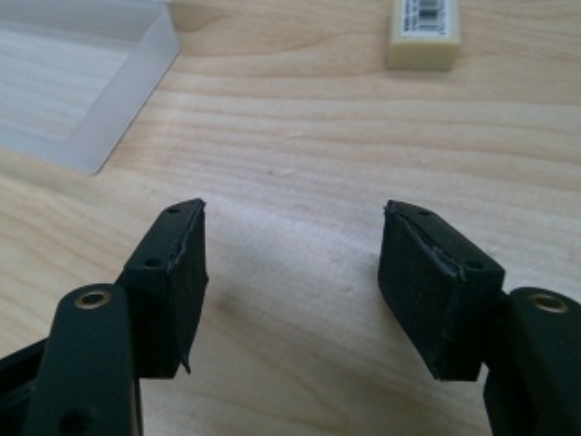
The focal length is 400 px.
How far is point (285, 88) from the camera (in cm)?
14.8
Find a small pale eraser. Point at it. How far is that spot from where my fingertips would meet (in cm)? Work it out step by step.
Where the fingertips would meet: at (292, 240), depth ≈ 11.2 cm
Small pale eraser: at (425, 37), depth ≈ 13.2 cm
Forward = object depth - fingertip depth = 13.2 - 11.2 = 2.0 cm
Right of the fingertips ≈ 4.7 cm
Down from the fingertips ≈ -6.7 cm
Distance = √(forward² + right² + down²) = √(2.0² + 4.7² + (-6.7)²) = 8.4 cm
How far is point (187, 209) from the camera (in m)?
0.093
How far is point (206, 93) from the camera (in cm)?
15.3
